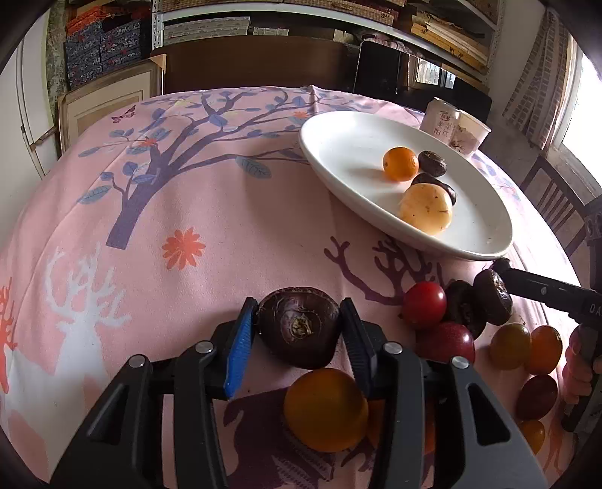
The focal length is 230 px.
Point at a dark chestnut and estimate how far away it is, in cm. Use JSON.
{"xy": [297, 321], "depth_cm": 10.2}
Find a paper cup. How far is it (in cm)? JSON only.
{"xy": [471, 131], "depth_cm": 28.9}
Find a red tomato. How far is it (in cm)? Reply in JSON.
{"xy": [425, 302], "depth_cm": 11.5}
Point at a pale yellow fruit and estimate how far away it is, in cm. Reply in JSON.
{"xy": [425, 207], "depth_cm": 15.0}
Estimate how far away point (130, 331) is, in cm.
10.4
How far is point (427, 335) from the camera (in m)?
0.109
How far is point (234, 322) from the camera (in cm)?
9.9
